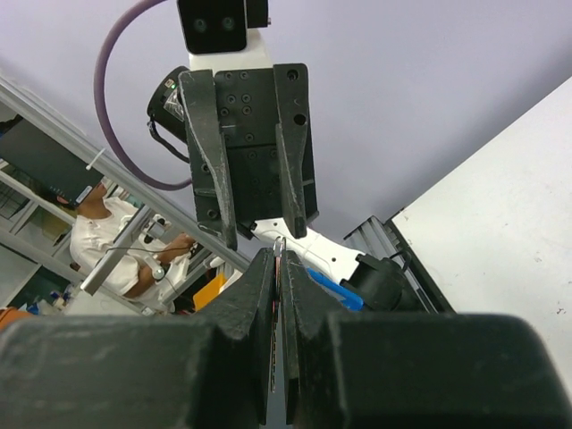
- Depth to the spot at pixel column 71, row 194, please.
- around 797 mm
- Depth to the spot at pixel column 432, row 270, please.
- around 623 mm
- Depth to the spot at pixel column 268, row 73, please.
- around 231 mm
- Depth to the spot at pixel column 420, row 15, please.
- around 637 mm
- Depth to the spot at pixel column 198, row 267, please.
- around 1372 mm
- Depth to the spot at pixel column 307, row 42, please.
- around 638 mm
